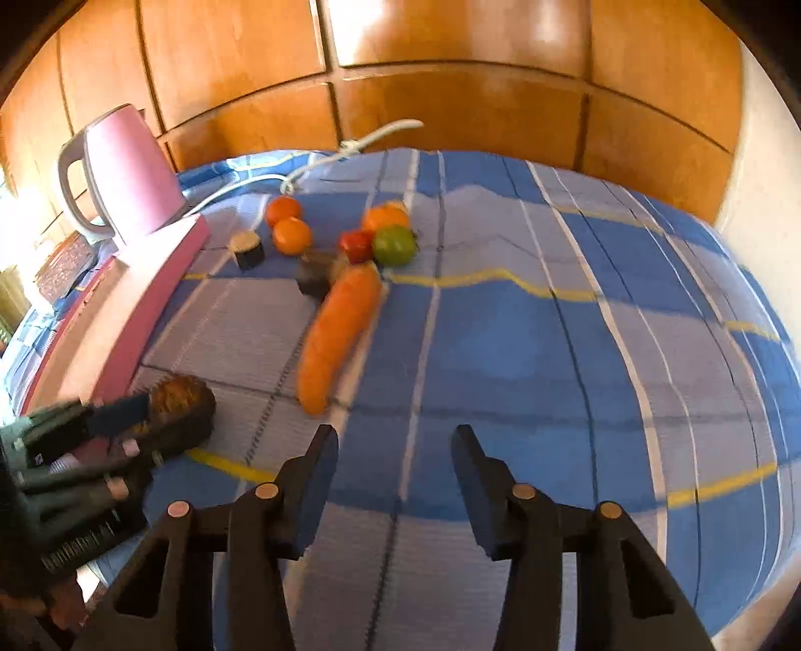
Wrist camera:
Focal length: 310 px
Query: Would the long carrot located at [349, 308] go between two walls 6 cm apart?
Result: yes
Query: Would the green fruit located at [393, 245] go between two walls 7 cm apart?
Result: yes
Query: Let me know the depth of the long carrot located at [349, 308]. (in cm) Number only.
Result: 17.8
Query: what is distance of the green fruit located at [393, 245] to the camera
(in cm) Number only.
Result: 22.2
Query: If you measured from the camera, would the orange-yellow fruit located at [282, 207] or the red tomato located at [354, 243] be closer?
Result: red tomato
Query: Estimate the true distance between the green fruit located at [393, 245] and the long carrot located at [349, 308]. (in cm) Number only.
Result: 7.4
